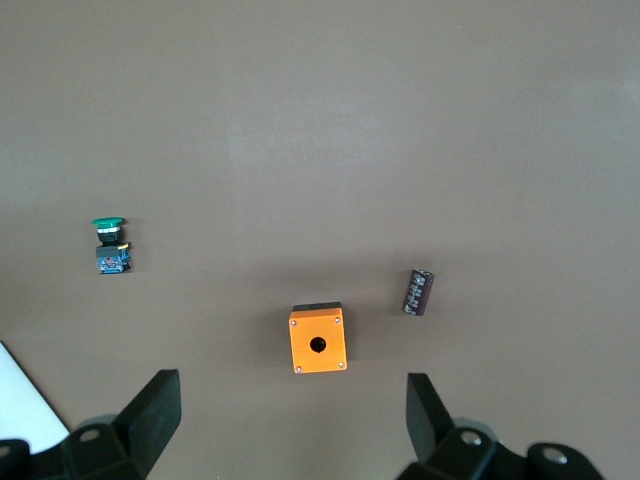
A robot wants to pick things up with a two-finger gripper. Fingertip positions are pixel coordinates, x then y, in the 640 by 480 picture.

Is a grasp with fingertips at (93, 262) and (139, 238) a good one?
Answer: Yes

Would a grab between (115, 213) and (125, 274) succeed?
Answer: Yes

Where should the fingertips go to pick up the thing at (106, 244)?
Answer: [[97, 244], [136, 243]]

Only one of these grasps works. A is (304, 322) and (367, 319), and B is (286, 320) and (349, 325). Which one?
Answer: B

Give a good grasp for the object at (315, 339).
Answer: [[287, 338], [350, 332]]

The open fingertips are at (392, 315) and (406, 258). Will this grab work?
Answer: No

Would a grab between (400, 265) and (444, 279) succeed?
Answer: Yes

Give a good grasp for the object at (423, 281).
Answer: [[401, 286], [433, 294]]

